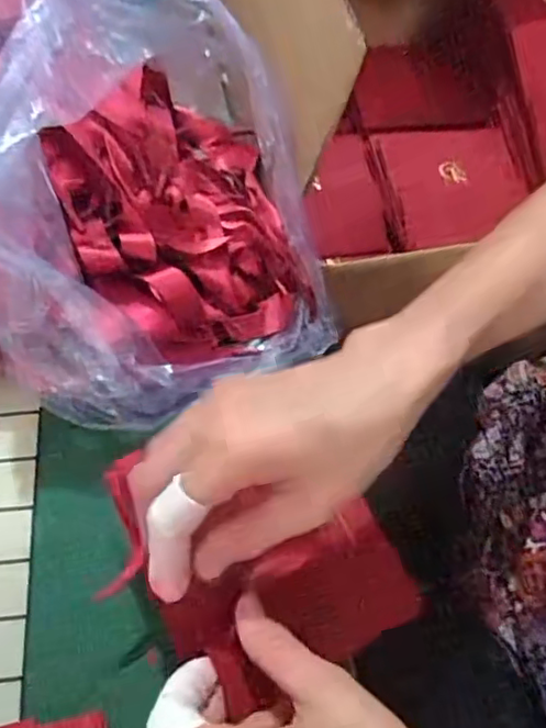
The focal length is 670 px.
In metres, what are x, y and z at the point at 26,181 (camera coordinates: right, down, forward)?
(-0.139, -0.102, 0.371)

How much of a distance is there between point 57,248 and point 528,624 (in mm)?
374

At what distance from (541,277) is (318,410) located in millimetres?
147

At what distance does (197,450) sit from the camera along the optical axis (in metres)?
0.272

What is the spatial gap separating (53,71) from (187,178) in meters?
0.108

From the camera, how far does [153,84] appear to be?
1.415ft

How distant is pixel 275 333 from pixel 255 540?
18.6 cm

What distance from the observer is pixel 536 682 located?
418 millimetres

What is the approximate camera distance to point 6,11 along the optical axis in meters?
0.386

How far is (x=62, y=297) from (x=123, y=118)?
4.90 inches

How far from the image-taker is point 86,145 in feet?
1.345

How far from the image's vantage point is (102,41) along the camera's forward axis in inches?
15.26

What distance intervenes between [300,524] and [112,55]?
28.4cm

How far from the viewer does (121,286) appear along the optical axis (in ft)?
1.314

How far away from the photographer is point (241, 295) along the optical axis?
0.439 metres

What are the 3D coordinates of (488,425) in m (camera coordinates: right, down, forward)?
(0.159, 0.046, 0.499)

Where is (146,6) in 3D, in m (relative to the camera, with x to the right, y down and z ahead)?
(-0.078, -0.217, 0.405)

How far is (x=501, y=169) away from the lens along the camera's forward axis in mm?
737
